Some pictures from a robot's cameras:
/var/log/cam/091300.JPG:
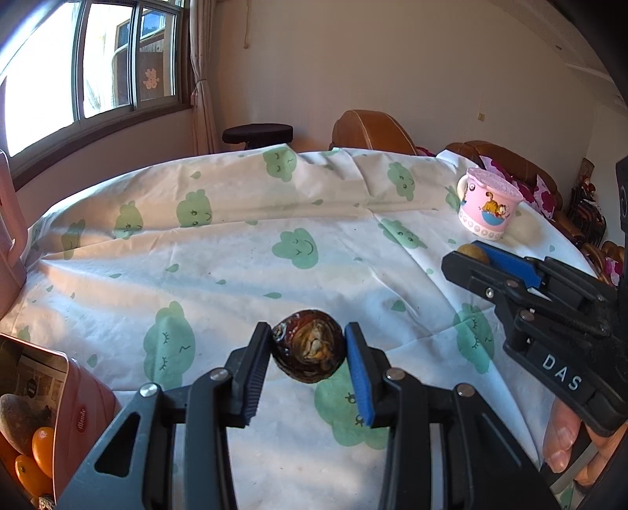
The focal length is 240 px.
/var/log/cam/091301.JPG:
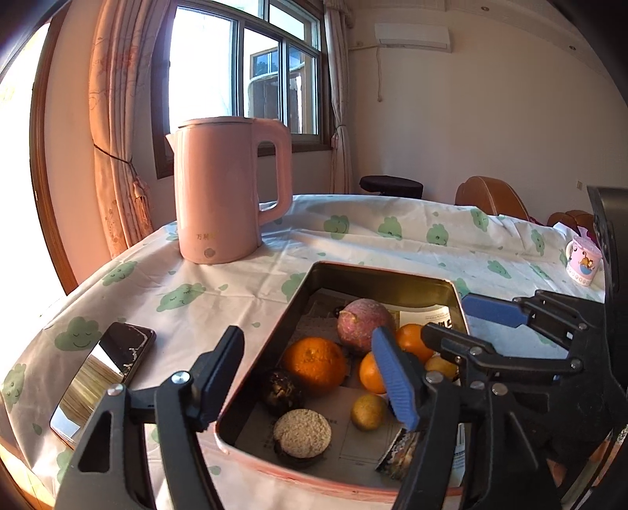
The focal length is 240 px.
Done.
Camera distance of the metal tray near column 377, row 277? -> About 9.5 inches
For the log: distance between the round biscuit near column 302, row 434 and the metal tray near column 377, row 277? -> About 6.7 inches
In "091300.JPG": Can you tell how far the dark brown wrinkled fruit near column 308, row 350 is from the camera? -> About 4.0 inches
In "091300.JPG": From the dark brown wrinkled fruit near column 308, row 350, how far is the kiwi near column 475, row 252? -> About 4.5 inches
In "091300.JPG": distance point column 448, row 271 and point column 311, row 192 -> About 7.9 inches
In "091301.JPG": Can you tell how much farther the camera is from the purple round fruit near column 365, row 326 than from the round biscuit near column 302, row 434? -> About 2.4 inches
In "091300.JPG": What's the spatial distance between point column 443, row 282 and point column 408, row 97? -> About 95.3 inches
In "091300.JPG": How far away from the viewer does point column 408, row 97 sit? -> About 68.5 inches
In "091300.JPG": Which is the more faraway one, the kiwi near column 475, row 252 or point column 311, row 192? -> Point column 311, row 192
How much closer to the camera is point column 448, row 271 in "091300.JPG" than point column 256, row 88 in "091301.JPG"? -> 45.8 inches
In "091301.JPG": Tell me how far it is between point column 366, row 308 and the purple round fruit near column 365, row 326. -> About 0.6 inches
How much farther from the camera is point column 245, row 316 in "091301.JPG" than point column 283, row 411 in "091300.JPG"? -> 4.7 inches
